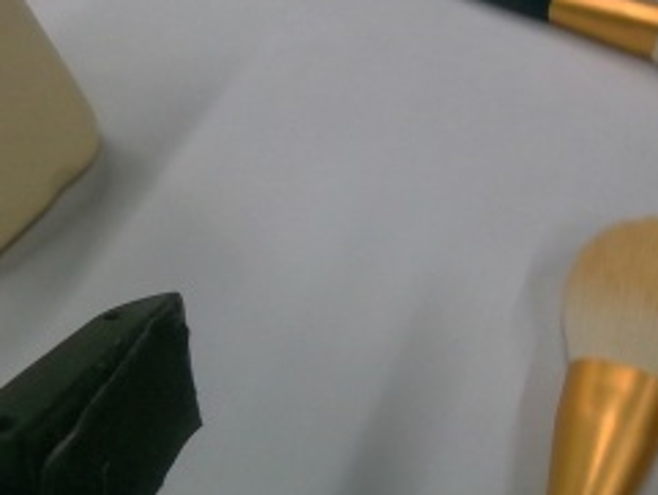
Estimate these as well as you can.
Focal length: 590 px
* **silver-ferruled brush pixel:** silver-ferruled brush not visible
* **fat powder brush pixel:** (x=623, y=400)
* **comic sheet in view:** no
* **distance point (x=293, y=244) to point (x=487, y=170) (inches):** 3.0
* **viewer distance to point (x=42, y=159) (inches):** 8.2
